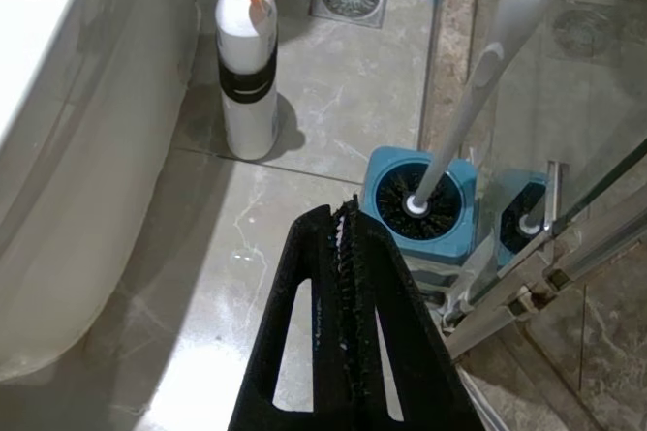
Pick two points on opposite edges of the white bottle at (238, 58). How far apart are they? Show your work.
Actual size ≈ 5.5 cm
Opposite edges: (218, 58), (275, 58)
Size in the image = 275 − 218 = 57 px
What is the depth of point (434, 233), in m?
0.555
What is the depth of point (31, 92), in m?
0.334
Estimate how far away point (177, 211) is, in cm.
73.8
